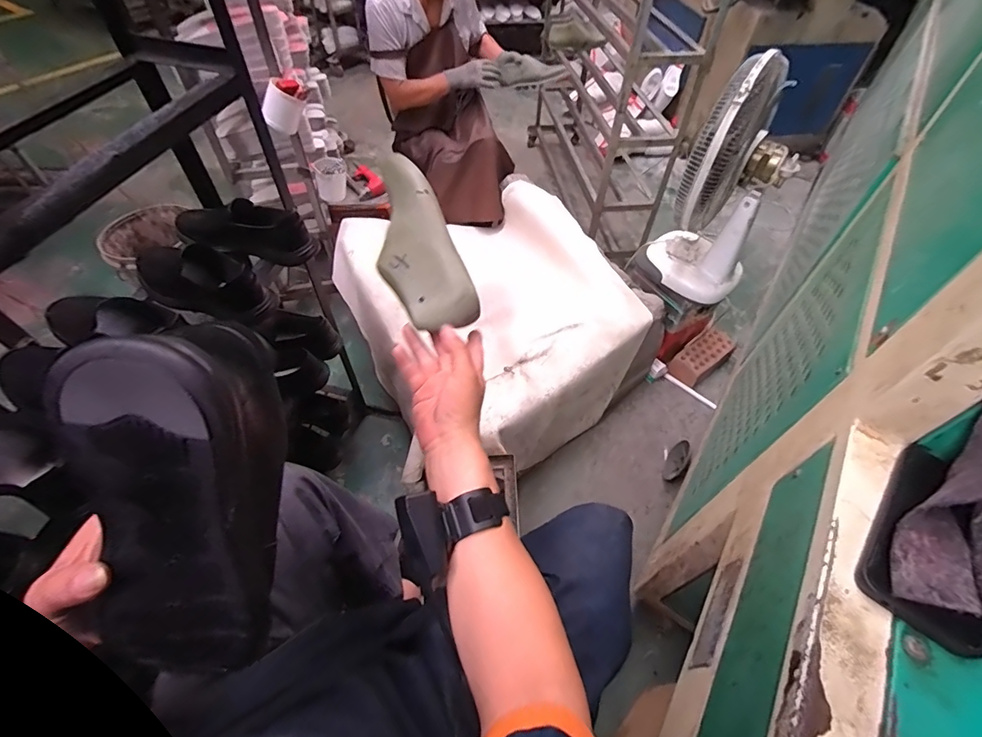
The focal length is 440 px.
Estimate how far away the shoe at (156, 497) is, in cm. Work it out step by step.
Edge pixels: (178, 329), (178, 672)
True span across the line of sight: about 21.0 cm
Span in the image = 672 - 329 = 343 px
Depth = focal length * true span / span in the image = 440 * 21.0 / 343 = 26.9 cm
